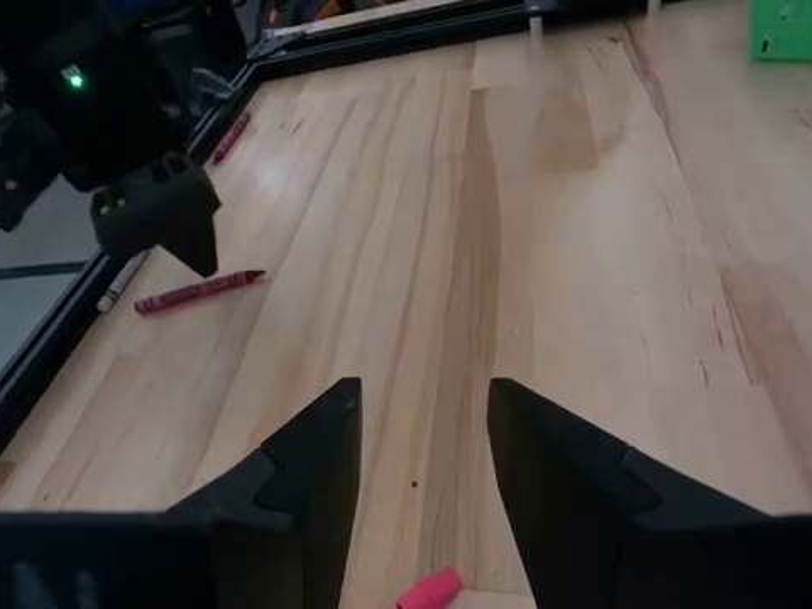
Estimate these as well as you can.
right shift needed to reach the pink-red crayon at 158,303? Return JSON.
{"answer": false}
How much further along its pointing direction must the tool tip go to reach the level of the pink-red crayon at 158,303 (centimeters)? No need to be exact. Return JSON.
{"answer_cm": 25}
